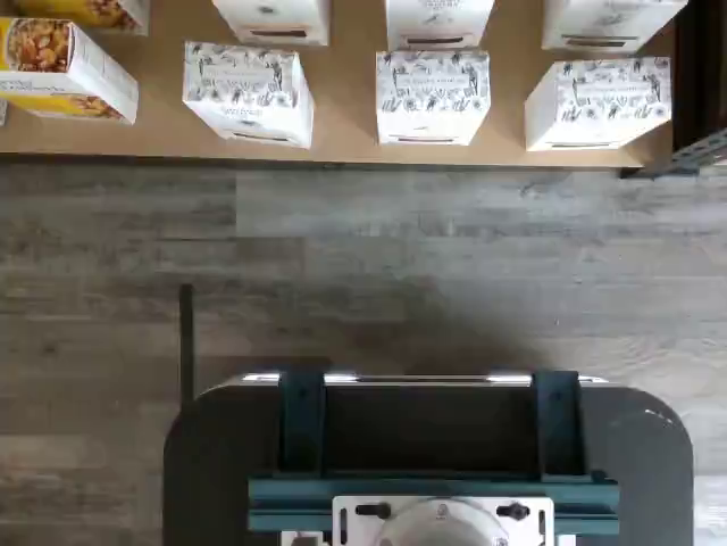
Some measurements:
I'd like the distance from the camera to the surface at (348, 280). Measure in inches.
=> 38.8
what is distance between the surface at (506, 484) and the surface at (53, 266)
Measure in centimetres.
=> 74.3
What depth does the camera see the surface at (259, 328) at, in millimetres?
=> 990
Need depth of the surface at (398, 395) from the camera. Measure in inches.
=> 24.8
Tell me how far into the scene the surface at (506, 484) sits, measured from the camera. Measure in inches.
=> 22.2
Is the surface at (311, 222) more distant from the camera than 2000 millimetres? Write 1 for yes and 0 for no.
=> 0
